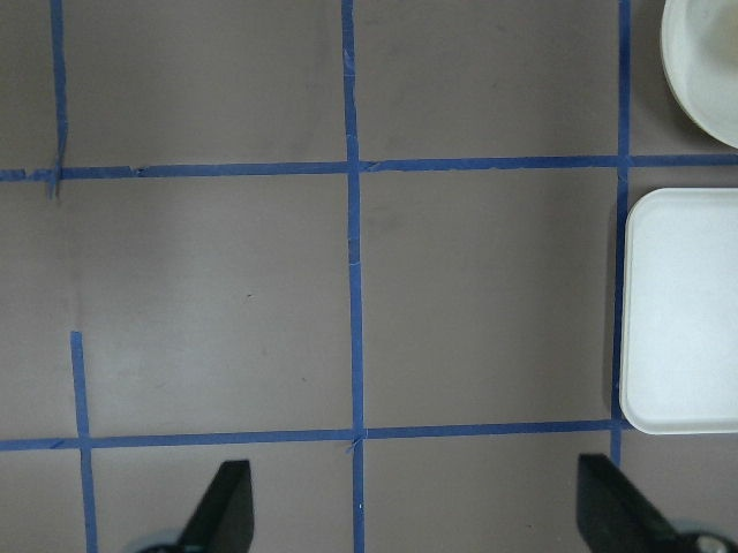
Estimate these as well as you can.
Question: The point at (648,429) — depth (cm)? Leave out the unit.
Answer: 48.9

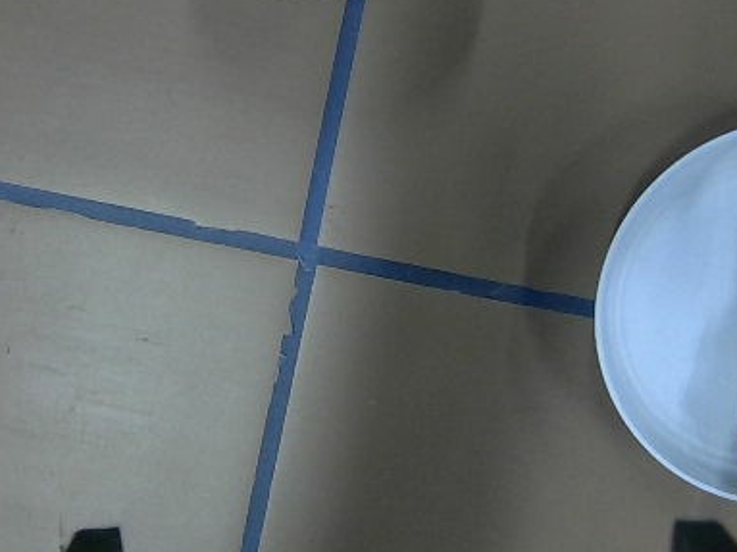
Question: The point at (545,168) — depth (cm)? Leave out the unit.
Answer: 47.7

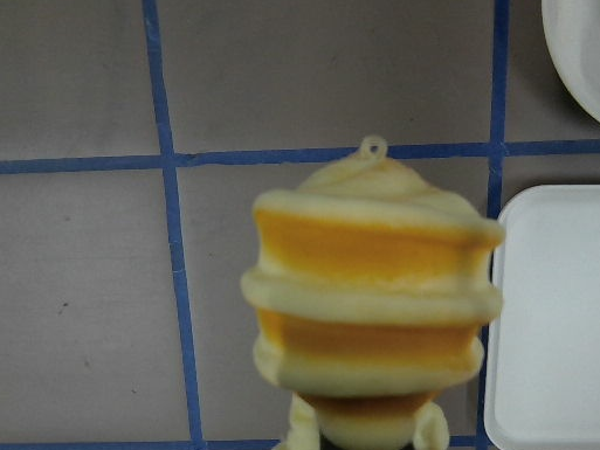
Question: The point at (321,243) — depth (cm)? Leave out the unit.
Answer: 11.9

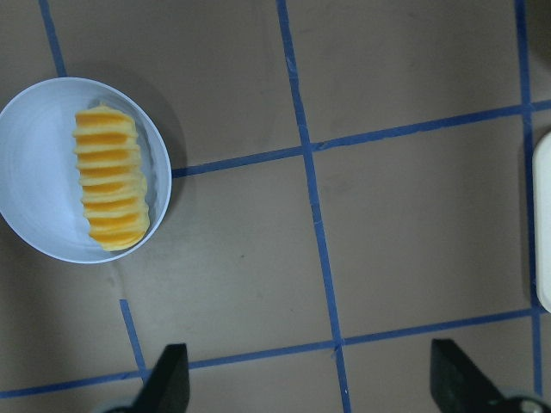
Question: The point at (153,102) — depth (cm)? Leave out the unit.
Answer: 43.3

